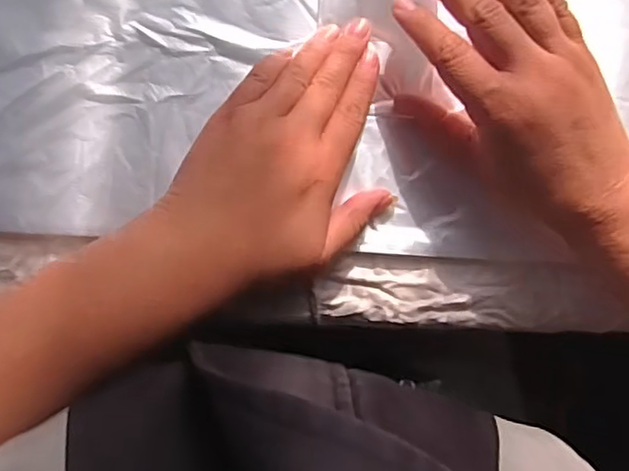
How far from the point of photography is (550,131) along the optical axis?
0.263 metres

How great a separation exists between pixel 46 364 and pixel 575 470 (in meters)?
0.218

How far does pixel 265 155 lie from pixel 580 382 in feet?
1.221

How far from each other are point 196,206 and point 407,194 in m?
0.115

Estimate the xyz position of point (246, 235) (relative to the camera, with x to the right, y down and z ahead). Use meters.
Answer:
(-0.031, -0.002, 0.267)

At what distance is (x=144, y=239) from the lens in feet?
0.836

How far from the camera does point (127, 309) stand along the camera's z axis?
247 millimetres

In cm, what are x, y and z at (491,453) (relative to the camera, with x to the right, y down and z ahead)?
(6.8, 8.2, 25.0)

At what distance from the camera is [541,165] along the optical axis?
0.273 meters

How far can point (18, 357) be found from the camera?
23.5cm

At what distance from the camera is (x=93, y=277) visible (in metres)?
0.244

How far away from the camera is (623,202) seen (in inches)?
10.85

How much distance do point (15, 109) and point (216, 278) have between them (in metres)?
0.139

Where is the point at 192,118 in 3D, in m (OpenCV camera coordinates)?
(-0.064, -0.062, 0.302)

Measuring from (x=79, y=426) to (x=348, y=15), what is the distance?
0.229 m

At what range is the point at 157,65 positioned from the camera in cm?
29.8

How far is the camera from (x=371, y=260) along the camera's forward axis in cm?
32.1

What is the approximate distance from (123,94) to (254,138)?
0.266 ft
